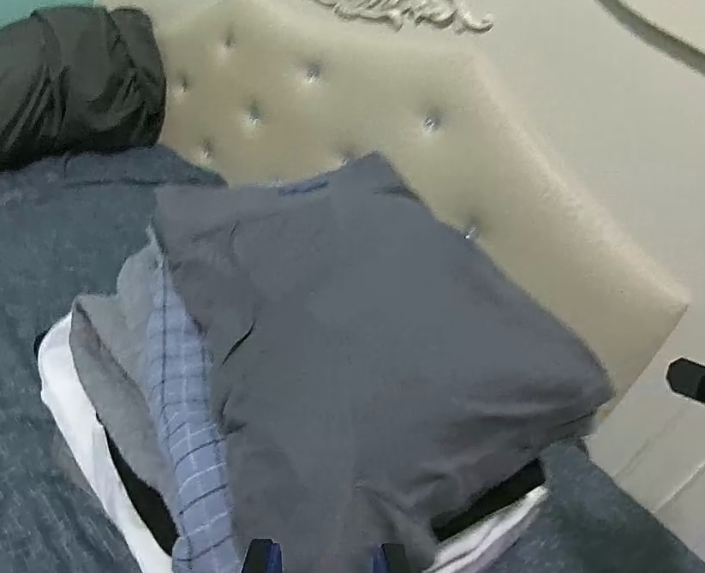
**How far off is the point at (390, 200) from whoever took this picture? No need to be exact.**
Depth: 34 centimeters.

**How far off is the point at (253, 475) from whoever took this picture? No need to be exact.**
Depth: 16 centimeters.

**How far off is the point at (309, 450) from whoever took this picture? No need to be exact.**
Depth: 18 centimeters.

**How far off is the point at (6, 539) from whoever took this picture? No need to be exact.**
Depth: 31 centimeters.

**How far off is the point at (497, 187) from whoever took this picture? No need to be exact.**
Depth: 57 centimeters.

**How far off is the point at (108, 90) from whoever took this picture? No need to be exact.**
Depth: 80 centimeters.

